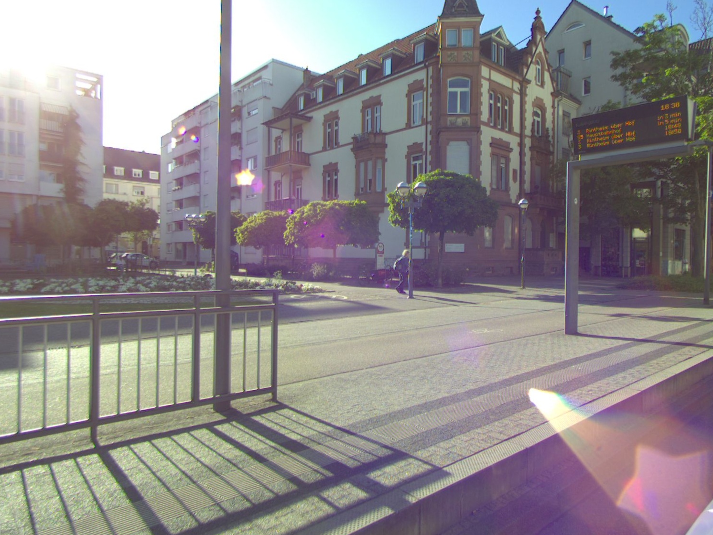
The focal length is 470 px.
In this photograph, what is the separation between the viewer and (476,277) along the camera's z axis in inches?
1084

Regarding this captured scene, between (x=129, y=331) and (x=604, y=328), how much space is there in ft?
28.8

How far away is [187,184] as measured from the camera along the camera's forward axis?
60.0 meters

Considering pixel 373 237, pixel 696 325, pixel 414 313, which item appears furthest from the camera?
pixel 373 237

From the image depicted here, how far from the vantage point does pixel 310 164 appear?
133 feet

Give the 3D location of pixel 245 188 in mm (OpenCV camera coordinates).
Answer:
(-11622, -7954, 49539)

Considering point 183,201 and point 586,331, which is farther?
point 183,201

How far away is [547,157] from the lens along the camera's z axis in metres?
35.1

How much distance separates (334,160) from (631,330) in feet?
105

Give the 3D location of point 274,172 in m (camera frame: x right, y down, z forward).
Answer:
(-7.88, -8.71, 45.18)

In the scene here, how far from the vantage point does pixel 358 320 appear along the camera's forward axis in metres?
10.6

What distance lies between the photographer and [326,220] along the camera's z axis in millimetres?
27032

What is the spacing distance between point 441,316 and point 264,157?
129 ft

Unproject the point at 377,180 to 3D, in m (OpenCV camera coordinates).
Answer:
(1.69, -6.64, 37.72)

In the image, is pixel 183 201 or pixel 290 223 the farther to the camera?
pixel 183 201

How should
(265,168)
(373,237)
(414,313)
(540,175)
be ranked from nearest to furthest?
(414,313), (373,237), (540,175), (265,168)

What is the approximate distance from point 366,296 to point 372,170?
19.2 metres

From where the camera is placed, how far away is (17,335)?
27.7 ft

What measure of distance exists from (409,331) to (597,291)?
13.4 metres

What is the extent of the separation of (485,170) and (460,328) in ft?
77.8

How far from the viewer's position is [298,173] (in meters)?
41.9

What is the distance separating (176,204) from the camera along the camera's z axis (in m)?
64.7
